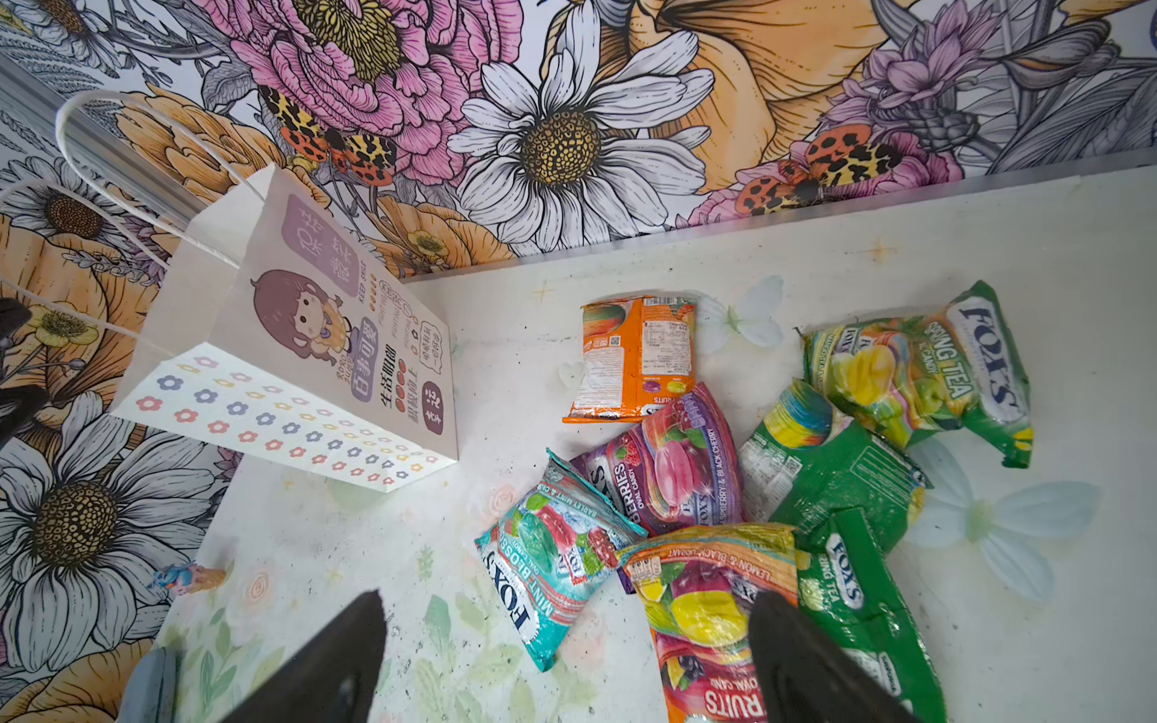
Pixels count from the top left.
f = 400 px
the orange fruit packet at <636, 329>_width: 4.4 in.
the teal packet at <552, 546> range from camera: 14.1 in.
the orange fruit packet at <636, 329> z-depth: 16.9 in.
